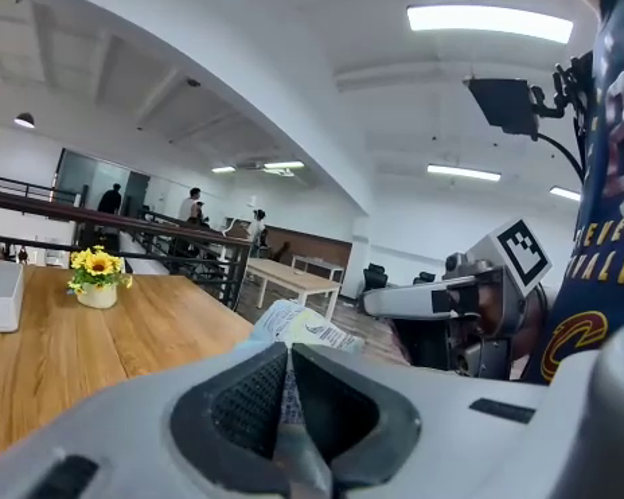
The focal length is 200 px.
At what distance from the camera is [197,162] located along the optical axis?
19.233 feet

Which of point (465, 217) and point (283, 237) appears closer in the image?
point (465, 217)

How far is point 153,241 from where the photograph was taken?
11.620 feet

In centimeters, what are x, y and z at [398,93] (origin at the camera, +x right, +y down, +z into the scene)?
(128.9, -217.8, 237.3)

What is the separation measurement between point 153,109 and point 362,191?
5401 mm

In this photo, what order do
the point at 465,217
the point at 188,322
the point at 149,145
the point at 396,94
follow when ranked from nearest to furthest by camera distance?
1. the point at 188,322
2. the point at 396,94
3. the point at 465,217
4. the point at 149,145

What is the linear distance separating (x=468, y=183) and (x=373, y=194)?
210.5 cm

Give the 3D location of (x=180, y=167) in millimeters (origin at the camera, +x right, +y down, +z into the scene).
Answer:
(-4293, -2755, 5582)

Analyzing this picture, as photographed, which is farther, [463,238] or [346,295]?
[346,295]

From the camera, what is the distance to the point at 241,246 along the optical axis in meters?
1.767

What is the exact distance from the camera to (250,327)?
0.687m

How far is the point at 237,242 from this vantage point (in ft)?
5.607

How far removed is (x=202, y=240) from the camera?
1.421 metres

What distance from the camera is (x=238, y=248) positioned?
1871mm

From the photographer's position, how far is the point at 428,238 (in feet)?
13.446

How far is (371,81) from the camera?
7.347 feet

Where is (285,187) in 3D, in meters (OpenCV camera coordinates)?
(-0.750, -1.829, 5.768)

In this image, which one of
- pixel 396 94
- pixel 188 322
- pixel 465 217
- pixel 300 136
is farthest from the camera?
pixel 465 217

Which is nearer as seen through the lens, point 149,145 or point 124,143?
point 124,143

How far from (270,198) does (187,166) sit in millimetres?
3166

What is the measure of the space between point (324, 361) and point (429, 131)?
4024 millimetres

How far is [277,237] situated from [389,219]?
3120 mm

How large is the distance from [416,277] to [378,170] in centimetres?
259.5
